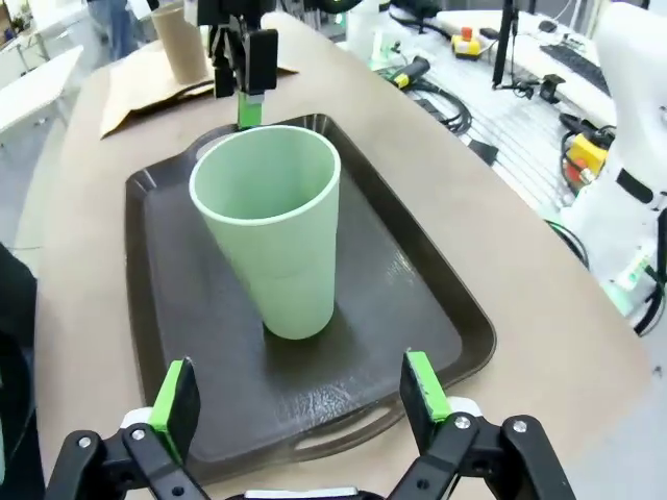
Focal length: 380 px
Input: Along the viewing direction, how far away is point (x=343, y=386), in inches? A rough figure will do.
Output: Approximately 12 in.
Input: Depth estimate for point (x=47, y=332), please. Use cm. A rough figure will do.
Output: Approximately 34 cm.
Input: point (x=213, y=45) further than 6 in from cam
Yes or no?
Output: yes
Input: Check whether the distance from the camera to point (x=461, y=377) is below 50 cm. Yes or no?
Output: yes
